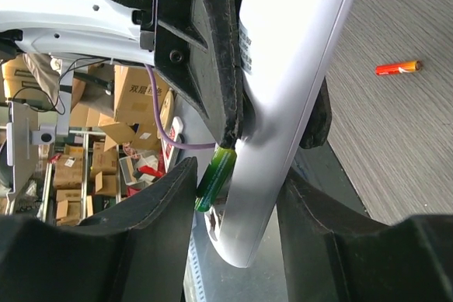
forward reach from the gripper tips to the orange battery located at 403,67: 143 mm
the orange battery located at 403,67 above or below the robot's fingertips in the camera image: above
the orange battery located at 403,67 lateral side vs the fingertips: right
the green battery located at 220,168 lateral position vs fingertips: 6 mm to the left
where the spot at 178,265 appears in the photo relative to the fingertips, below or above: below
